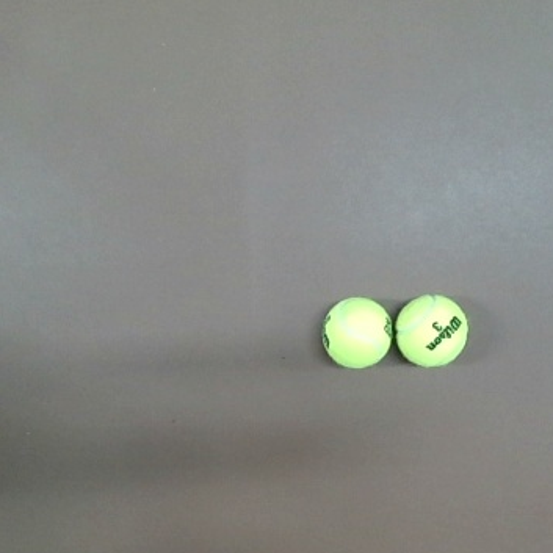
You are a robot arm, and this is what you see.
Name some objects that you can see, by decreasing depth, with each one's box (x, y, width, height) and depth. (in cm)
yellow tennis ball: [323, 298, 70, 70], 55.7 cm
yellow tennis ball: [396, 295, 72, 72], 55.2 cm

